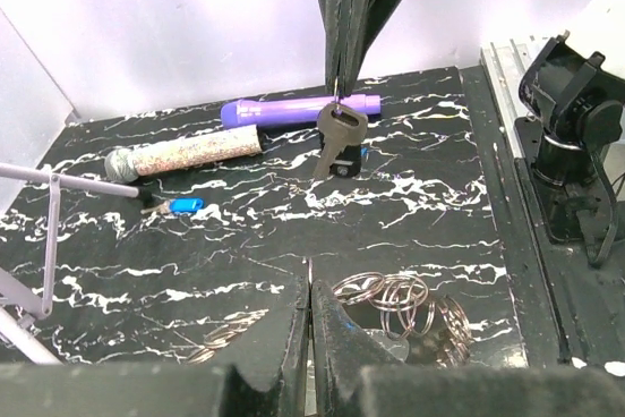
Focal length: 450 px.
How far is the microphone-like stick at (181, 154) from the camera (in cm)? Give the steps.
Real size ≈ 22.4 cm
Endpoints: (106, 168), (260, 141)
Size in pixels = √((260 − 106)² + (168 − 141)²) = 156 px
Distance from the camera = focal length × real size / size in pixels = 450 × 22.4 / 156 = 64.6 cm
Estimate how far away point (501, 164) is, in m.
0.538
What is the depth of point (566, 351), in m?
0.384
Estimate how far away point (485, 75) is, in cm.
66.3
